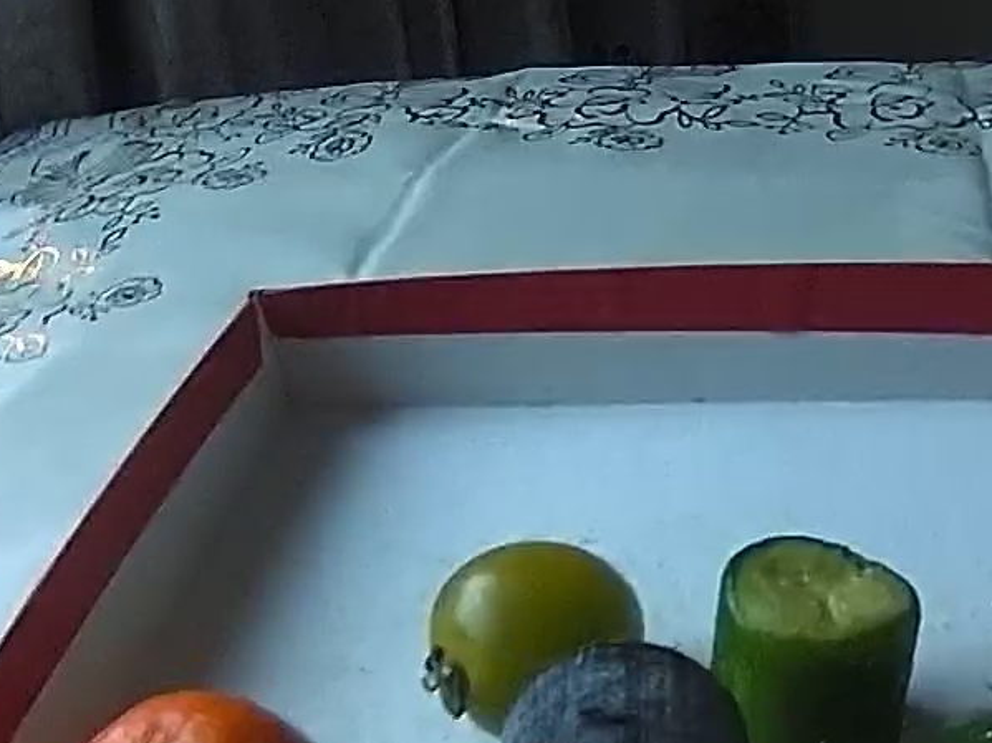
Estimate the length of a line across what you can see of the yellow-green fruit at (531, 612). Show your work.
Real span: about 3.6 cm
Edge pixels: (424, 681), (609, 564)
Span in pixels = sqrt((609 - 424)^2 + (681 - 564)^2) = 219 px
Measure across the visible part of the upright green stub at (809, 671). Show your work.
Real span: about 3.2 cm
Edge pixels: (712, 655), (908, 689)
Span in pixels = sqrt((908 - 712)^2 + (689 - 655)^2) = 199 px
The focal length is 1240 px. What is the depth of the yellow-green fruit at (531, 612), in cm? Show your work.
Distance from the camera = focal length * real span / span in pixels = 1240 * 3.6 / 219 = 20.4 cm
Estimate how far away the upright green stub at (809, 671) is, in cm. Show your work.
Distance from the camera = focal length * real span / span in pixels = 1240 * 3.2 / 199 = 19.9 cm
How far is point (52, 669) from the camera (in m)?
0.208
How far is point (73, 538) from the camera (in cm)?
22.0
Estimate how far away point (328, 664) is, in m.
0.234
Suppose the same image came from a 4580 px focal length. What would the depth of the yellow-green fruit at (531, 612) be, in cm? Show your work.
Distance from the camera = focal length * real span / span in pixels = 4580 * 3.6 / 219 = 75.3 cm
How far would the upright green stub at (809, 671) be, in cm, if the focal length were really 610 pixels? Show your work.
Distance from the camera = focal length * real span / span in pixels = 610 * 3.2 / 199 = 9.8 cm
